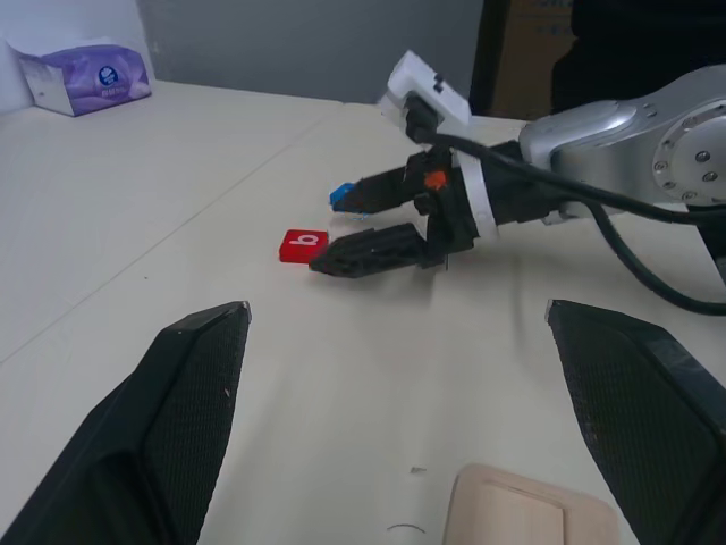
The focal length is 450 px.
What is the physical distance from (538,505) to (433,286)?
0.493ft

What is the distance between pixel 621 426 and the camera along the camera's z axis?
0.250 feet

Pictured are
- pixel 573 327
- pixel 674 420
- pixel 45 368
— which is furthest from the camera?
pixel 45 368

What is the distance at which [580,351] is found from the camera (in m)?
0.090

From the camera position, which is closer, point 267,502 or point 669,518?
point 669,518

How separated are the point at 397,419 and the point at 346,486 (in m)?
0.042

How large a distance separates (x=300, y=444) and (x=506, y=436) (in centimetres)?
9.7

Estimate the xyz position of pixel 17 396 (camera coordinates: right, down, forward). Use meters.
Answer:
(-0.179, 0.062, 0.229)

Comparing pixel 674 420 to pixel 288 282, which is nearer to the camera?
pixel 674 420

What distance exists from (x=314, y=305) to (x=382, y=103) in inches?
5.06

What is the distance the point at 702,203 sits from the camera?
0.229 meters

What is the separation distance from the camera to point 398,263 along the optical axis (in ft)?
0.918

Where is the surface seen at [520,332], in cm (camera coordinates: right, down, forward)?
(9.5, 3.3, 27.1)

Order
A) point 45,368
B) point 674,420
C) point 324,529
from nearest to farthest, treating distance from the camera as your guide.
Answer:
1. point 674,420
2. point 324,529
3. point 45,368

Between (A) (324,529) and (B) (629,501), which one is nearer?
(B) (629,501)

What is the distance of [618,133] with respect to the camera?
0.229 meters

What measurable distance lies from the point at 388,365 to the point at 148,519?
0.194 m

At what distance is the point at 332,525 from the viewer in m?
0.179

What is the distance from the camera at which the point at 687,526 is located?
0.203ft

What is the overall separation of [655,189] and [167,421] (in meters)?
0.254

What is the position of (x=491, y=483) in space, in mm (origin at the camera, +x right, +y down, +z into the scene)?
(55, 89, 193)

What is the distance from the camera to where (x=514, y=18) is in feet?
2.818

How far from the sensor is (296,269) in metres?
0.319
